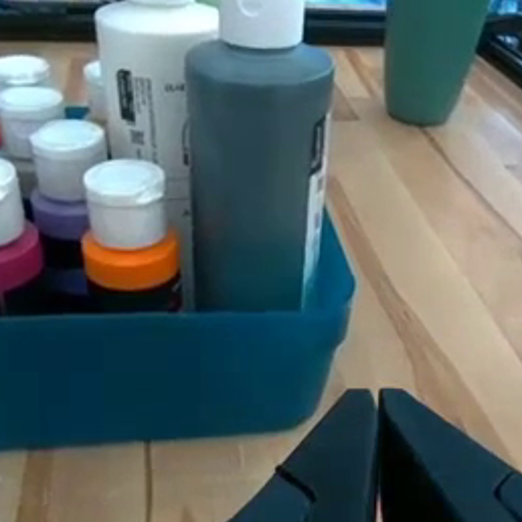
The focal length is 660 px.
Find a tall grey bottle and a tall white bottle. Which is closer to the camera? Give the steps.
Tall grey bottle: at (259, 79), depth: about 20.3 cm
Tall white bottle: at (152, 25), depth: about 23.3 cm
Compare the depths: 20.3 < 23.3
Closer: tall grey bottle
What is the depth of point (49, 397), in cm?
23.2
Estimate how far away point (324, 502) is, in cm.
6.8
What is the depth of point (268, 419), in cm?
26.0
